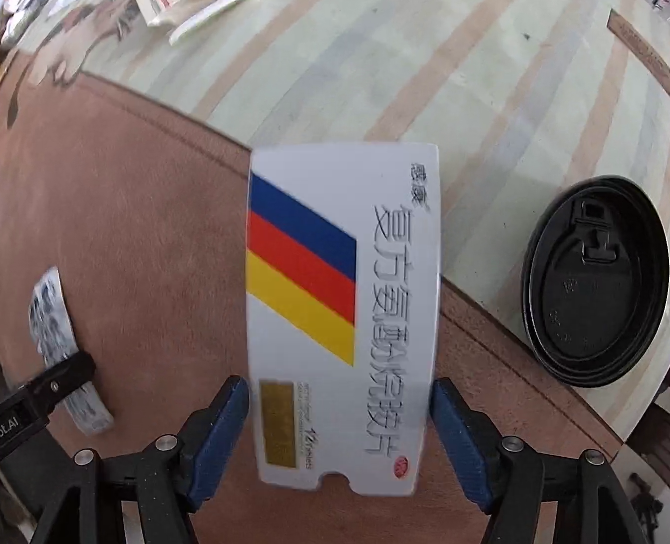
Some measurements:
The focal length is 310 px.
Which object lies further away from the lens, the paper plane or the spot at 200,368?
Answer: Paper plane not found
What's the distance from my viewpoint to the white medicine box?
Answer: 11 centimeters
From this vantage point, how far off is the spot at 196,71?
Answer: 14 centimeters
